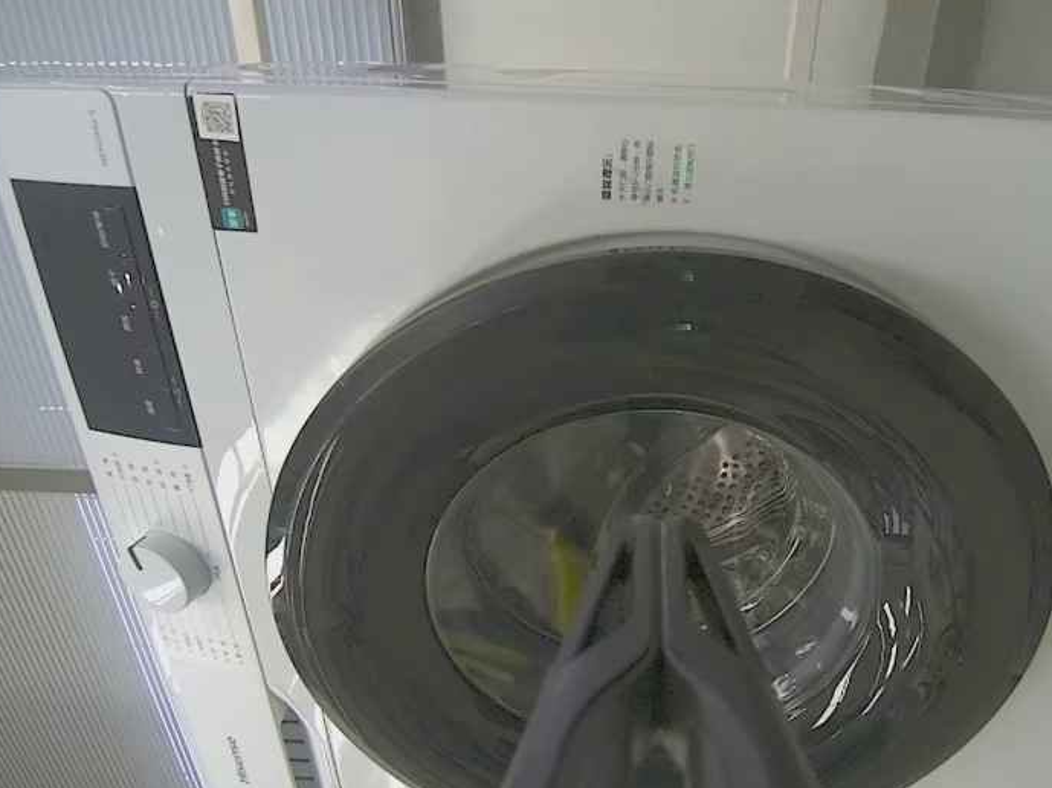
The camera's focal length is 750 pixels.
sensor-to-door distance (cm): 40
longest extent of the control panel (cm): 15
lens-to-control panel distance (cm): 41
the control panel ↔ the door distance (cm): 17
